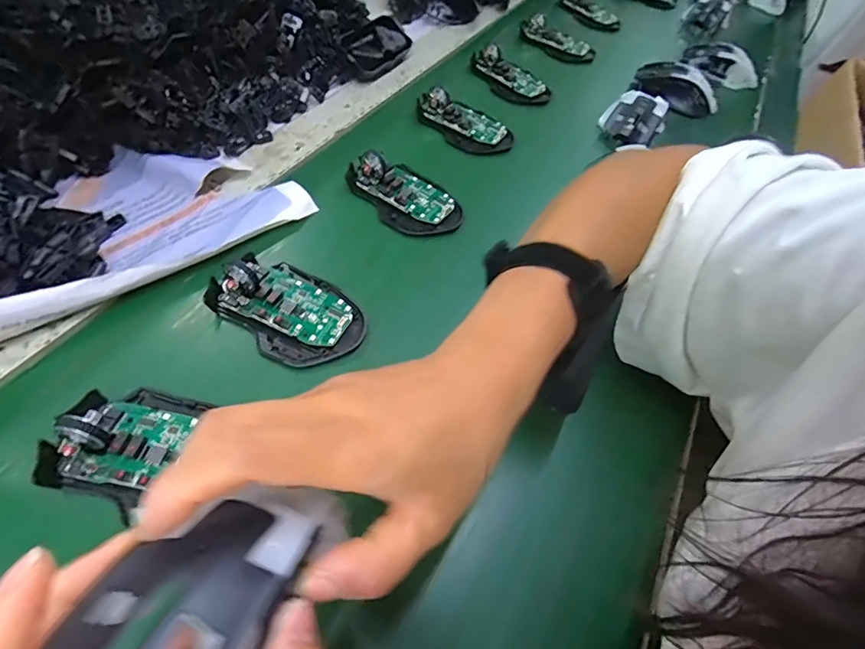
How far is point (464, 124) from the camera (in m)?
0.481
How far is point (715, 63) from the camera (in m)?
0.674
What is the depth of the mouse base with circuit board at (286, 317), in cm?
32.4
